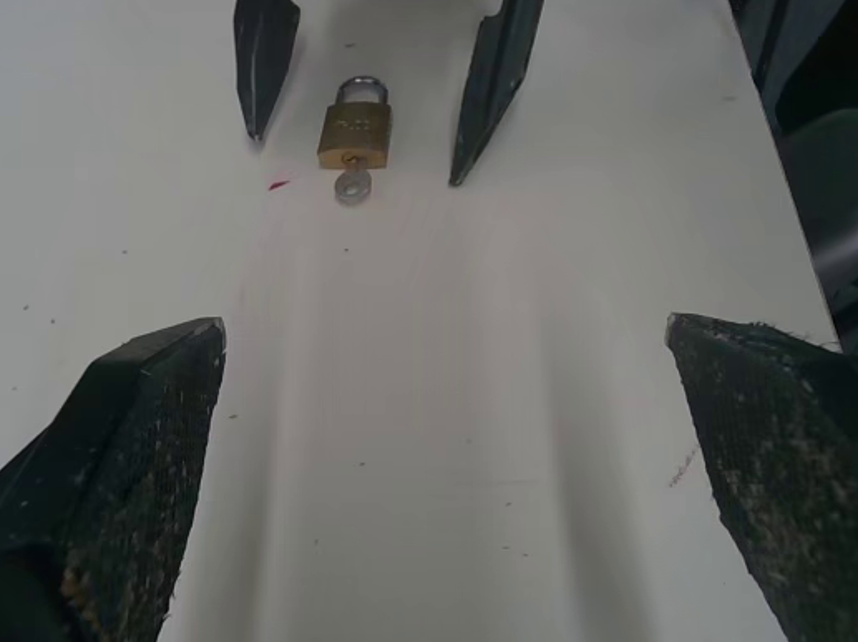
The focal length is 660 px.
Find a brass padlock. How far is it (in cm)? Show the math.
Pixel: (355, 128)
Endpoints: (324, 123), (390, 123)
Size in the image = 390 - 324 = 66 px
True size ≈ 2.2 cm
Distance = focal length · true size / size in the image = 660 · 2.2 / 66 = 22.0 cm
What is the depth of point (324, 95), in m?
0.239
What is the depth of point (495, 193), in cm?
20.7
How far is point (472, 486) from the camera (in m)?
0.160
